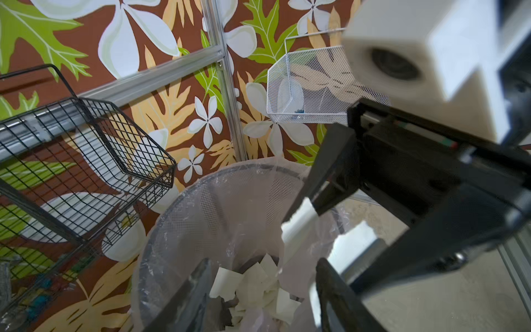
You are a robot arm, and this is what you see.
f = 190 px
Required end-effector translation to the paper seen at <227, 280>? In cm, please. Leave out the unit. Use signs: + is right and down and forward. [-6.8, +24.9, +15.5]
